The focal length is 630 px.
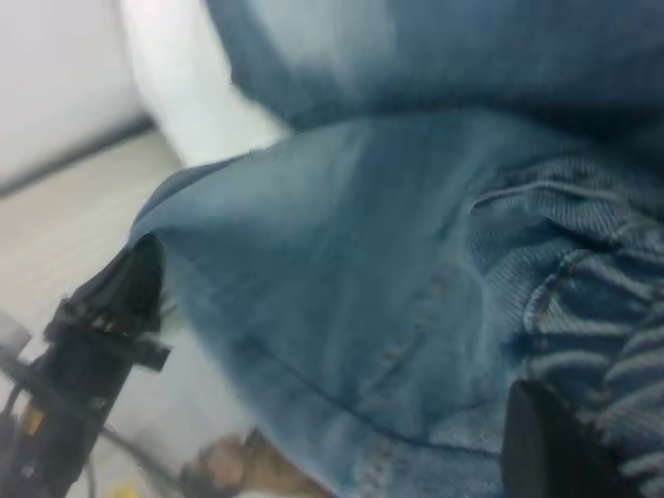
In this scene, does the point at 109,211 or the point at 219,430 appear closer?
the point at 109,211

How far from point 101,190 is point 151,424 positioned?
6.905 ft

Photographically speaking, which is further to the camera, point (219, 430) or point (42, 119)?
point (219, 430)

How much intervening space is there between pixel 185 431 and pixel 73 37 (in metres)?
2.422

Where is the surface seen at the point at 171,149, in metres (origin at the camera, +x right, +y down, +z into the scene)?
(-0.280, -0.190, 1.146)

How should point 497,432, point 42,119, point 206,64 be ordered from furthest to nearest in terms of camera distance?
1. point 42,119
2. point 206,64
3. point 497,432

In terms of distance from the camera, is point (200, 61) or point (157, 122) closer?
point (200, 61)

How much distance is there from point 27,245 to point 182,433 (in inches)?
83.24

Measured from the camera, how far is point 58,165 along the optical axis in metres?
1.109

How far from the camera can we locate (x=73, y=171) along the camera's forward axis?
3.600ft

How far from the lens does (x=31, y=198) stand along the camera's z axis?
1.065m

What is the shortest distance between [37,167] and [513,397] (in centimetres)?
110.8

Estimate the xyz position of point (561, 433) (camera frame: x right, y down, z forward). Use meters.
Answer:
(0.037, 0.029, 0.101)

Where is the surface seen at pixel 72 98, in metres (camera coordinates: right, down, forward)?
(-0.386, -0.238, 0.968)

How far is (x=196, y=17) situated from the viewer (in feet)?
1.919

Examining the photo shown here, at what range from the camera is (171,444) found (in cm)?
295.0

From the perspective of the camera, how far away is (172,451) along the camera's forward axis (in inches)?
115.84

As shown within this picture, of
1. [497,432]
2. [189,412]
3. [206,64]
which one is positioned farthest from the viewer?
[189,412]

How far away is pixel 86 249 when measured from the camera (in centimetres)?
111.5

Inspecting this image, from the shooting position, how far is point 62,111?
3.224 ft

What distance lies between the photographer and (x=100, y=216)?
1.095 m

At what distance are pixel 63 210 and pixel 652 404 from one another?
1.088 metres

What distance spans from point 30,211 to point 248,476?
153.5 cm
